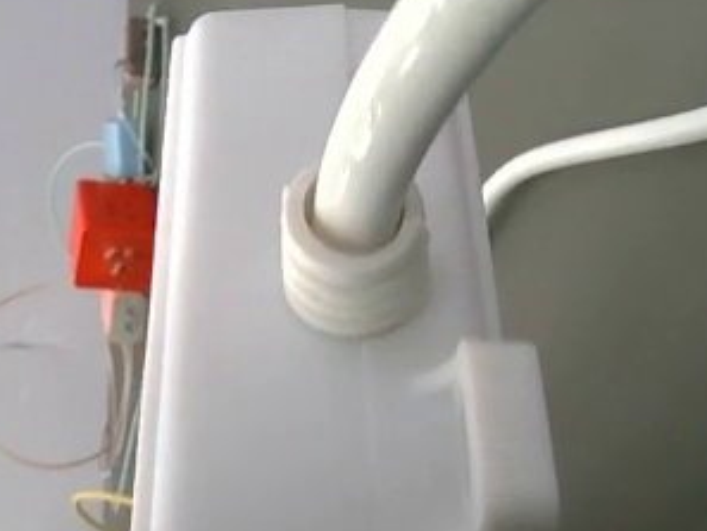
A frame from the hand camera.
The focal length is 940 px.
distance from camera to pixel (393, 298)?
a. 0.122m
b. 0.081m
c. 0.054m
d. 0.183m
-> b. 0.081m
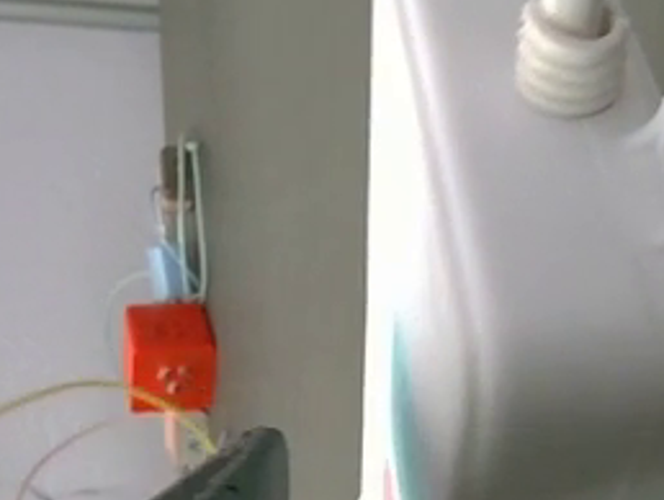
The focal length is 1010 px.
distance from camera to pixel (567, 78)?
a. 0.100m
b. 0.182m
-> a. 0.100m
